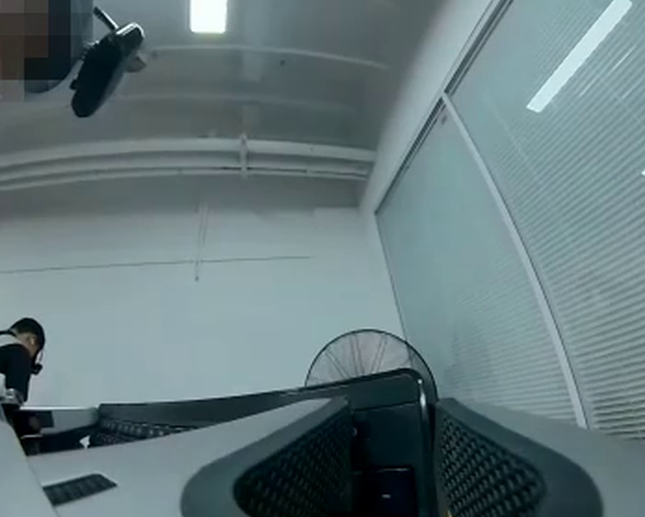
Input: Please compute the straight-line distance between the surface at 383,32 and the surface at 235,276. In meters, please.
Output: 1.502 m
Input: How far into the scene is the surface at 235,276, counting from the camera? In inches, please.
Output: 59.5 in
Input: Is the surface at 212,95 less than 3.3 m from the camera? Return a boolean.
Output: true
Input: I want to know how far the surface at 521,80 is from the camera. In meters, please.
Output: 0.553 m
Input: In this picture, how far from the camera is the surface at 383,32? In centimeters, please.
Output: 122.2 cm
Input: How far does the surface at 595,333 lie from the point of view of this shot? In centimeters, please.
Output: 42.2 cm
